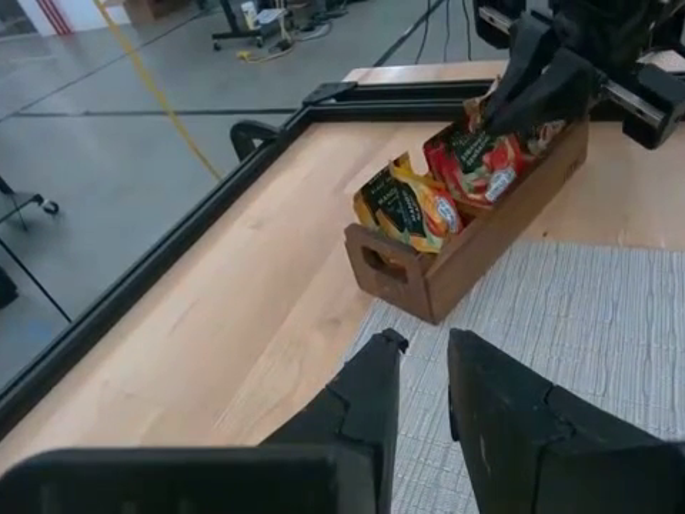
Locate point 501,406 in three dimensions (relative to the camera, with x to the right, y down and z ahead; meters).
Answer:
(0.024, 0.023, 0.068)

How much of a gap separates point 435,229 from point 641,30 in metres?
0.20

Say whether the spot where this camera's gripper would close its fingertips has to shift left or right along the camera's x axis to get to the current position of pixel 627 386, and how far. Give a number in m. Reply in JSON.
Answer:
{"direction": "right", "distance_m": 0.145}

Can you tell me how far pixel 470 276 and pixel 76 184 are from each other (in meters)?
3.20

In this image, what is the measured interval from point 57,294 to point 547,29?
2288 mm

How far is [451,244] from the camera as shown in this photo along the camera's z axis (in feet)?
1.05

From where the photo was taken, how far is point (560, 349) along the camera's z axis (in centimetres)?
28.2

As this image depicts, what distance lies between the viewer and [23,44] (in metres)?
5.55

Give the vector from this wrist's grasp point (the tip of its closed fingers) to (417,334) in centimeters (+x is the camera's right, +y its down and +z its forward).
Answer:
(3.5, 3.4, 21.2)

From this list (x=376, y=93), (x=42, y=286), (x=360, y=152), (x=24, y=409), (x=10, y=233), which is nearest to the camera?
(x=24, y=409)

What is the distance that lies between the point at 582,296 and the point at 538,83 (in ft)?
0.50

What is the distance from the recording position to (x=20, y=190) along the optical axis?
3125mm

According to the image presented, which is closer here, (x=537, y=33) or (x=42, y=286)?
(x=537, y=33)

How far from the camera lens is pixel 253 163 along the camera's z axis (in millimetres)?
555

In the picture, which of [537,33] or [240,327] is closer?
[537,33]

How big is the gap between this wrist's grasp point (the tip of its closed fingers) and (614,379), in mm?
210

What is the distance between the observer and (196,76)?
415.4cm

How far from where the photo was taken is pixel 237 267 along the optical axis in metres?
0.43

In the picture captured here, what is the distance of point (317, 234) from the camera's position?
1.444 feet

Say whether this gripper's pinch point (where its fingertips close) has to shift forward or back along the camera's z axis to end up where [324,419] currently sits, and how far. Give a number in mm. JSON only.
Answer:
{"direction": "back", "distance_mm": 44}

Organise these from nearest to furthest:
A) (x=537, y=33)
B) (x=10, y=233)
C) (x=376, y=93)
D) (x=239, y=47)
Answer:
(x=537, y=33) → (x=376, y=93) → (x=10, y=233) → (x=239, y=47)

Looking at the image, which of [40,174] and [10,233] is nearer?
[10,233]

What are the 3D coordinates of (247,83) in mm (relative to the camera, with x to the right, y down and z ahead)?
(-729, -1346, 3651)

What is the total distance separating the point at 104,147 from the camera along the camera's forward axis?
333.8 cm

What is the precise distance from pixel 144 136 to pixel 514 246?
3430mm

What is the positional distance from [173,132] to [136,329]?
3168 mm

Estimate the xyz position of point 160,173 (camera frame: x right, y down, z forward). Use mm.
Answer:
(-1067, -493, 2806)
